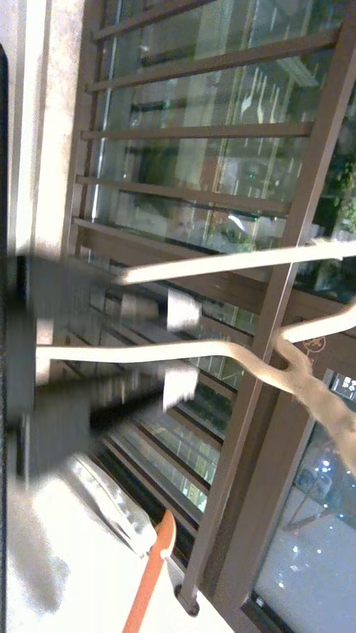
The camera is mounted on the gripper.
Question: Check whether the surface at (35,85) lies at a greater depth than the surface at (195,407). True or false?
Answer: true

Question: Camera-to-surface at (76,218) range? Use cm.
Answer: 106.5

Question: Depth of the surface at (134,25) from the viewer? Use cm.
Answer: 79.0

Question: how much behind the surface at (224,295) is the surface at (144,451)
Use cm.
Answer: 28.3

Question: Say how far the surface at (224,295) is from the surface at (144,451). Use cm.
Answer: 55.2

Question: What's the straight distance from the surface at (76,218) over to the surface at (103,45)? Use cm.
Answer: 49.5

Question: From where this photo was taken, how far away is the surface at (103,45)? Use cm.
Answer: 91.3

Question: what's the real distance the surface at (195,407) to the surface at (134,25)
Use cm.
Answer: 95.8

